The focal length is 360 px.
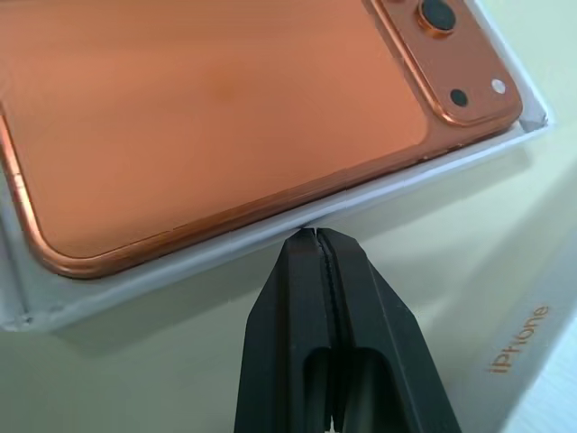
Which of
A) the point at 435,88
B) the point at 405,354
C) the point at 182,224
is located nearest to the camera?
the point at 405,354

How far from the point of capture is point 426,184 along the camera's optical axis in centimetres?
12.4

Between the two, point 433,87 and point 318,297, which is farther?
point 433,87

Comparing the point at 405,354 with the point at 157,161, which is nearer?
the point at 405,354

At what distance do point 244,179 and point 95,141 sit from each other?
0.037m

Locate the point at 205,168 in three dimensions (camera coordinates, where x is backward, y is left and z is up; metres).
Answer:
(-0.087, 0.019, 0.012)

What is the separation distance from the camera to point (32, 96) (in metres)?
0.085

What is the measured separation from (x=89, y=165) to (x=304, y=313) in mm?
60

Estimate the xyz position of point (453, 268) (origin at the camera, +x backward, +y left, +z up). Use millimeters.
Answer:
(-121, -58, -18)

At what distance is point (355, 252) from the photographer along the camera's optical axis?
0.255 feet

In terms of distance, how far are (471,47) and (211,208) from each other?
10.6 centimetres

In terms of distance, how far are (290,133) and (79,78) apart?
0.181 ft

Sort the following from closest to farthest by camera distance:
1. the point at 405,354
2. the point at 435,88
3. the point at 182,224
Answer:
the point at 405,354 → the point at 182,224 → the point at 435,88

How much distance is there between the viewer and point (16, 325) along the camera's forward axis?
0.262ft

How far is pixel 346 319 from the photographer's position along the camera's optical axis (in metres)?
0.062

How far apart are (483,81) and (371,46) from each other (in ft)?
0.132

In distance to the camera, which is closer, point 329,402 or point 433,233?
point 329,402

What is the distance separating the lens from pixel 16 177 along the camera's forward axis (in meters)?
0.079

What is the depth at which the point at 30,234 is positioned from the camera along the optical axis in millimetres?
76

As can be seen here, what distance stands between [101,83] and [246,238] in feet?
0.177

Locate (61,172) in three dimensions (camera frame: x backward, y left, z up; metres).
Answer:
(-0.080, 0.051, 0.010)

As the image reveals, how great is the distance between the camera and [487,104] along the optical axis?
0.115 metres

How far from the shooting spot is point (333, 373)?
0.060m
